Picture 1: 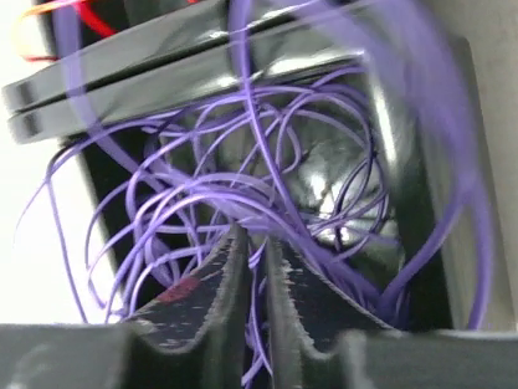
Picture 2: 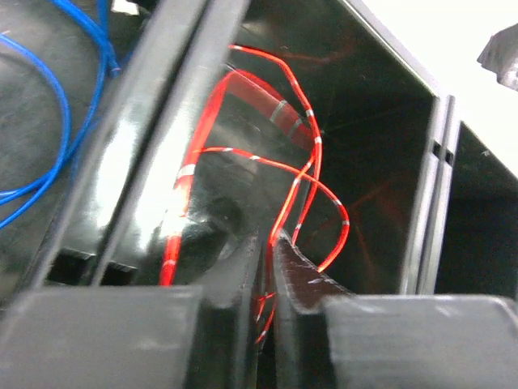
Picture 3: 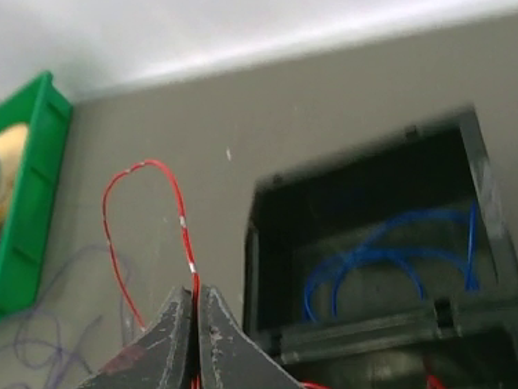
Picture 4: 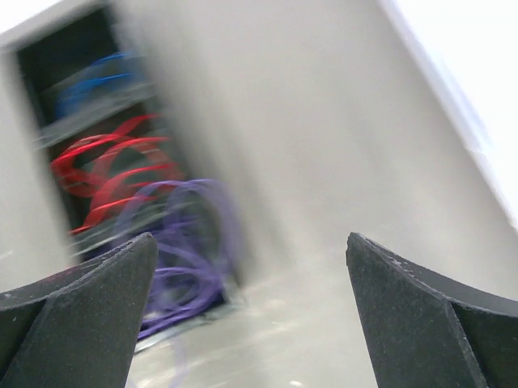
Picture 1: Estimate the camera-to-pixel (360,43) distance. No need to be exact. 85 mm
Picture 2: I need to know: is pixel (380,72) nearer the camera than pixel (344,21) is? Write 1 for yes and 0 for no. 0
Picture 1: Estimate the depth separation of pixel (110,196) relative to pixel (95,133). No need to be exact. 69 mm
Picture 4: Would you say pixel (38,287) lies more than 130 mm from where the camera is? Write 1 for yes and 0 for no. 0
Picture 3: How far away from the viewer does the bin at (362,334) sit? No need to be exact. 269 mm
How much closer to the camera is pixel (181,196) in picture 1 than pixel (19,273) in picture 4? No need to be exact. 205 mm
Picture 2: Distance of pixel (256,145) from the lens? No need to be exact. 183 mm
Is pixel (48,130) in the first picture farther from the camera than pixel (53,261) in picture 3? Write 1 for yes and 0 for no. 0
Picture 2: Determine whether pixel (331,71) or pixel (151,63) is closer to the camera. Pixel (151,63)
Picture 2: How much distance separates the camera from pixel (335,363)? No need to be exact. 34 mm
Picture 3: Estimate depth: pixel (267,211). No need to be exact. 383 mm
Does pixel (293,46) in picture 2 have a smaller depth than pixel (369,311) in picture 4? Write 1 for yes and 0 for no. 0
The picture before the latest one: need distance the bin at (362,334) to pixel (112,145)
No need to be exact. 482 mm
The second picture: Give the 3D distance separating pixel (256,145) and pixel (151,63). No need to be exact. 108 mm
